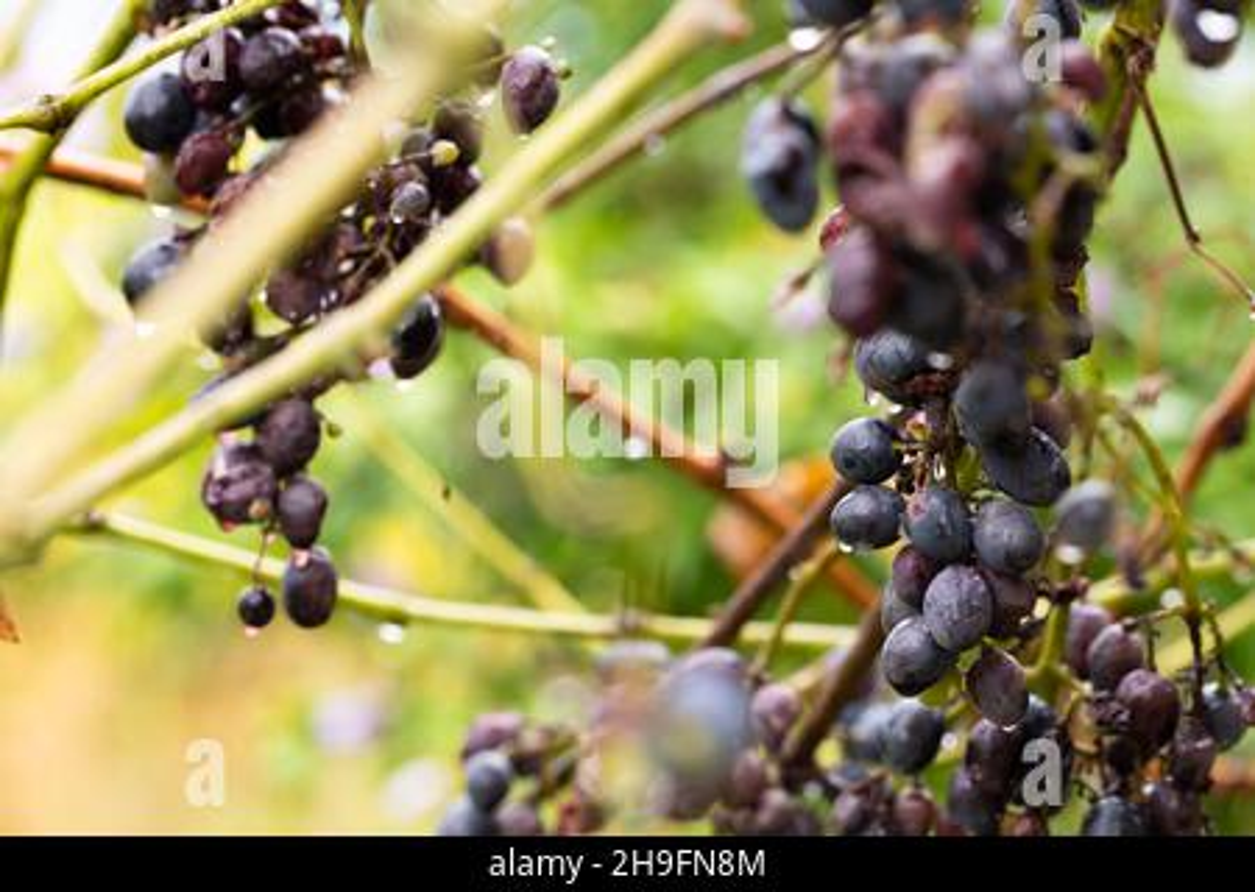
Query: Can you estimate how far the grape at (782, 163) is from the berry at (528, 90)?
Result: Looks like 8.0 cm.
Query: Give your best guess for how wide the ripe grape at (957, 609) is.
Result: 1.3 cm wide.
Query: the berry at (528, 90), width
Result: I'd put it at 0.9 cm.
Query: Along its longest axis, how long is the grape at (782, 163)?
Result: 1.8 cm, roughly.
